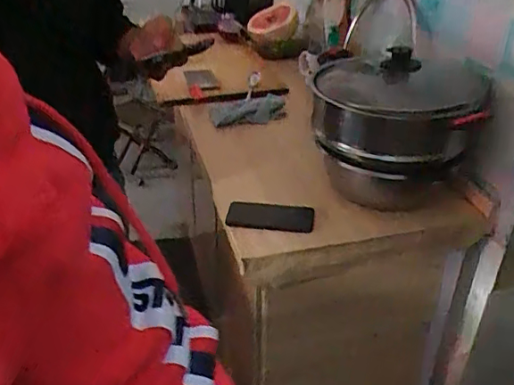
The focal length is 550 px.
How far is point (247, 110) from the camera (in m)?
1.407
